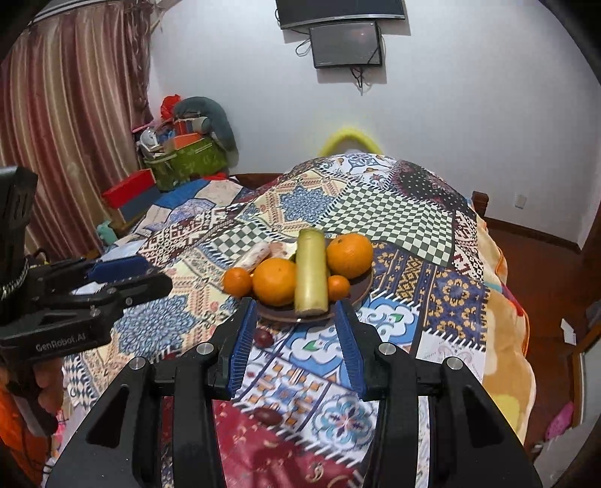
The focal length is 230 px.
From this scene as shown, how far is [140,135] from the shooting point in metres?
1.472

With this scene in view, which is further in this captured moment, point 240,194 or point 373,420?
point 240,194

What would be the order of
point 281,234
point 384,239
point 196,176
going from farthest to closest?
1. point 196,176
2. point 281,234
3. point 384,239

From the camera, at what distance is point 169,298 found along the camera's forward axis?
0.316 m

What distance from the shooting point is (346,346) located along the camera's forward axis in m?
0.094

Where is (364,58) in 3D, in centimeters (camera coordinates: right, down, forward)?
(38.0, -101.9, 88.5)

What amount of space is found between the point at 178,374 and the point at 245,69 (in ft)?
5.724

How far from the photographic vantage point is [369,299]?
27.9 centimetres

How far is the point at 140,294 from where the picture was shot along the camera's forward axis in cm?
13.0

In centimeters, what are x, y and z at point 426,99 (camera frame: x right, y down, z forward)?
(74.6, -84.3, 94.9)

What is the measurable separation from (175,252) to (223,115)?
1448 mm

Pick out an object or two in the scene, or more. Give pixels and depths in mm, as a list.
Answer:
- dark fruit [264, 337]: 247 mm
- plate [363, 289]: 280 mm

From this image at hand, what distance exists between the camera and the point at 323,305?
235mm

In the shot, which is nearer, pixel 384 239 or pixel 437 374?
pixel 437 374

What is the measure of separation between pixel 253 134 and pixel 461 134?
55.32 inches

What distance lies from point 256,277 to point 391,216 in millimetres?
315

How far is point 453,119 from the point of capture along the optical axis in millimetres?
939

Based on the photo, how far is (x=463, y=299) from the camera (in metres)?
0.258
